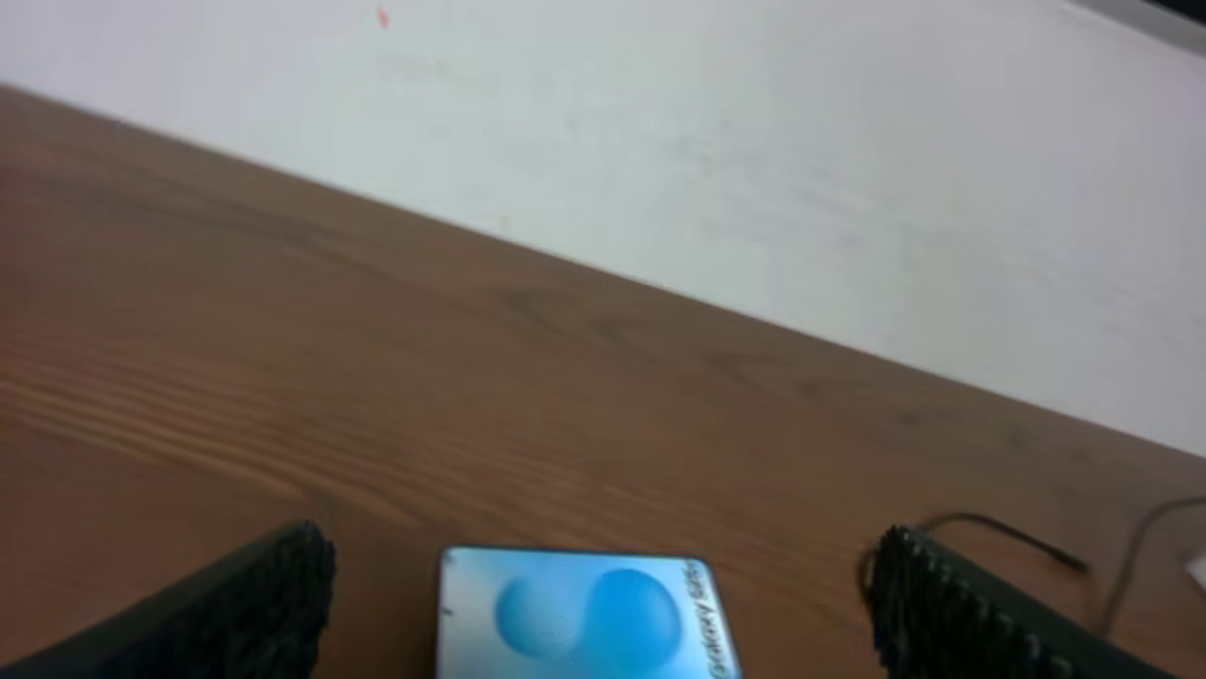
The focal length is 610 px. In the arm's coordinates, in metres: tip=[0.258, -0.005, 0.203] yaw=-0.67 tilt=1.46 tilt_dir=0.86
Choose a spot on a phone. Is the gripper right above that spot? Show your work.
Phone: at (551, 613)
Spot straight below the gripper: below the picture
Error right in the picture ≈ 0.039 m
Error up in the picture ≈ 0.125 m
Picture right, in the arm's axes = (cos(yaw), sin(yaw)) = (cos(-0.67), sin(-0.67)) = (0.784, -0.621)
Picture up, in the arm's axes = (-sin(yaw), cos(yaw)) = (0.621, 0.784)
Move = error right × picture right + error up × picture up = 0.039 × (0.784, -0.621) + 0.125 × (0.621, 0.784) = (0.108, 0.074) m
New position = tip + move = (0.258, -0.005) + (0.108, 0.074) = (0.366, 0.069) m
Length of the move = √(0.108² + 0.074²) = 0.131 m
Lined up (within 0.02 m)? 0.131 ≥ 0.02, so no
